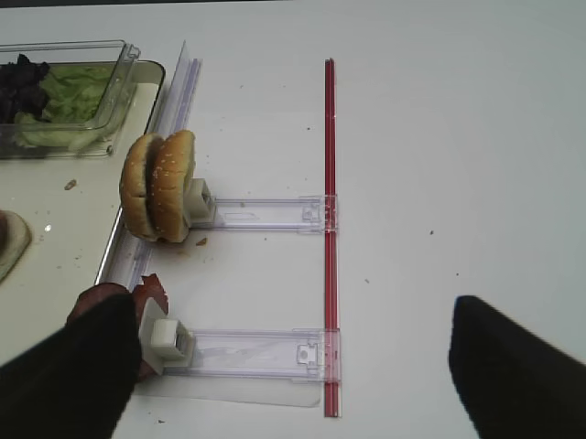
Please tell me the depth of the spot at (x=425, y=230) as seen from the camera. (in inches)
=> Estimated at 14.9 in.
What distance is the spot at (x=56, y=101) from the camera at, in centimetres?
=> I'd say 46.5 cm.
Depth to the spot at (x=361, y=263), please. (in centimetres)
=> 36.2 cm, roughly.
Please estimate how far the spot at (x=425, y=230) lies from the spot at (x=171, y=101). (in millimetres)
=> 302 mm
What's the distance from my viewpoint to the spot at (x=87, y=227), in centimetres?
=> Maybe 39.7 cm.
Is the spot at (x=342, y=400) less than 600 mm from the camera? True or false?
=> true
